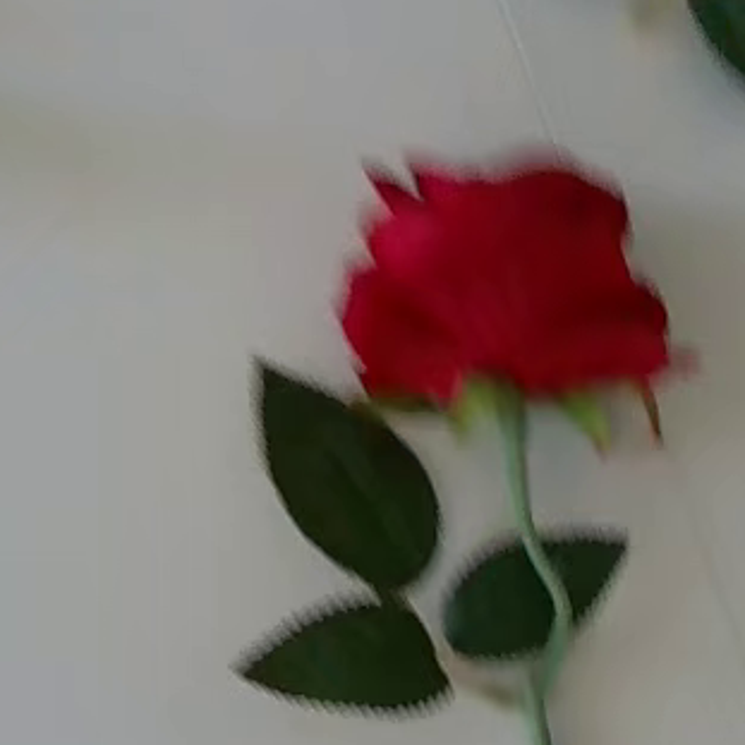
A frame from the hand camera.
Q1. Let's figure out how wide the red flower is. Use centimetres.
A1. 6.9 cm

Q2. Do you think the red flower or the stem at (513, 425) is closer to the camera?
A2. The red flower

